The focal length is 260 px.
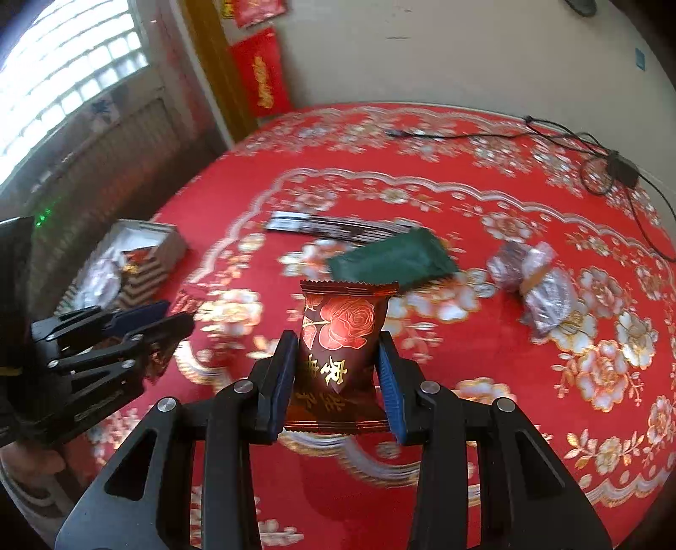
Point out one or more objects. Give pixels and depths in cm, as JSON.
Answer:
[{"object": "dark red rose-print packet", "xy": [339, 321], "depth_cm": 11.0}, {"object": "box", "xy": [170, 245], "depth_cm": 25.3}]

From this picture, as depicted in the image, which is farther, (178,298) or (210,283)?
(210,283)

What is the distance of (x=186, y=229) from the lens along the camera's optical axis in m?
0.31

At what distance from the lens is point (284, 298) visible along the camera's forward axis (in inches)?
8.11

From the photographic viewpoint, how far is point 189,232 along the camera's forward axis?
304mm

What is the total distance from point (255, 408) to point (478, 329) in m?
0.15

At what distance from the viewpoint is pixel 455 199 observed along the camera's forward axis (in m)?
0.24

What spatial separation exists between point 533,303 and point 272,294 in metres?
0.20

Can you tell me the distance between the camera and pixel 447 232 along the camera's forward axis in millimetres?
213

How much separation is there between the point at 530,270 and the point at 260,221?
0.856ft

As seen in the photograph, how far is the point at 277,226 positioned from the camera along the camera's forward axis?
25.2cm

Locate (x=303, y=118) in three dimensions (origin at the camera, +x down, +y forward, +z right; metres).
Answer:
(-0.353, 0.498, -0.070)

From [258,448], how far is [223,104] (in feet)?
2.56

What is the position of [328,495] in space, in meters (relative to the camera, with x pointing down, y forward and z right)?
(0.127, 0.112, -0.004)

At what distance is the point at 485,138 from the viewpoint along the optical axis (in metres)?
0.31

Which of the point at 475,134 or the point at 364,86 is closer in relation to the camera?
the point at 475,134

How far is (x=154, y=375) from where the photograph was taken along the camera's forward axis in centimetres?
14.0

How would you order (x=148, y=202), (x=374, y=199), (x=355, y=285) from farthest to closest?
(x=148, y=202) > (x=374, y=199) > (x=355, y=285)
